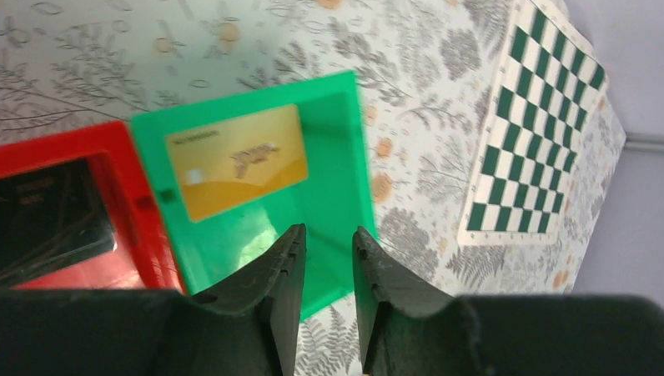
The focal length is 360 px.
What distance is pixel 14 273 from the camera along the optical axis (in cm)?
17.2

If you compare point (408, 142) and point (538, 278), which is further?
point (538, 278)

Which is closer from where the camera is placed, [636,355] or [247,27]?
[636,355]

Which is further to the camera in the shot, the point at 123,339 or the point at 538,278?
the point at 538,278

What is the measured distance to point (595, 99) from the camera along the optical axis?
625 mm

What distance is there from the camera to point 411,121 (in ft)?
1.158

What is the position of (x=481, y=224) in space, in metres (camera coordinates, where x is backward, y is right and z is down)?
(-0.476, 0.199, 0.049)

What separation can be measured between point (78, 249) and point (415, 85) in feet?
0.976

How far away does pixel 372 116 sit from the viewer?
320 mm

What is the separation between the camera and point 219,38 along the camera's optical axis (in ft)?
0.750

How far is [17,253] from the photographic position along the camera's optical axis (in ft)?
0.561

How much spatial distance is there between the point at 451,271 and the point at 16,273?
42.1 centimetres

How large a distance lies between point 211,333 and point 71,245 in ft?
0.607

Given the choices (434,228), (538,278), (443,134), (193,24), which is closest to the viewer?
(193,24)

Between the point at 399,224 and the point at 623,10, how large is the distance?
0.442m

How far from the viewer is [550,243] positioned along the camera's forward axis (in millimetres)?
643

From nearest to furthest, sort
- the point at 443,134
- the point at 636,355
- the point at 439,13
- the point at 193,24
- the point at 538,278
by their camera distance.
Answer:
1. the point at 636,355
2. the point at 193,24
3. the point at 439,13
4. the point at 443,134
5. the point at 538,278

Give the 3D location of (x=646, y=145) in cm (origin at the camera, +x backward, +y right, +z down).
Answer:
(-77.3, 68.7, -9.3)

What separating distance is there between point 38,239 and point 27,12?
0.110 m

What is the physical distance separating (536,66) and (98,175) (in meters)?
0.520

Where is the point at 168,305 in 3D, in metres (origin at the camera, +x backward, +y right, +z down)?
(-0.033, -0.015, 0.011)

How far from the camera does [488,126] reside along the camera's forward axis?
17.21 inches

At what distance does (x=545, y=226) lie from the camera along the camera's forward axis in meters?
0.607
